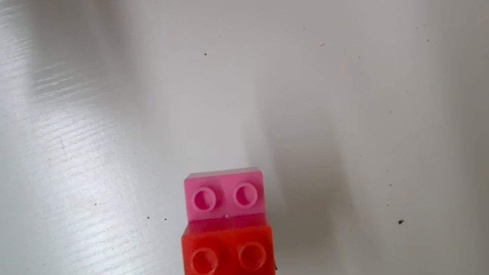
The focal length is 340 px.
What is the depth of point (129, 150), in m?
0.225
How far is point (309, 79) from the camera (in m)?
0.229
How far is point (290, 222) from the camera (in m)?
0.236
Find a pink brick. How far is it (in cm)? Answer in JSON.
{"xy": [220, 193], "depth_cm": 11.5}
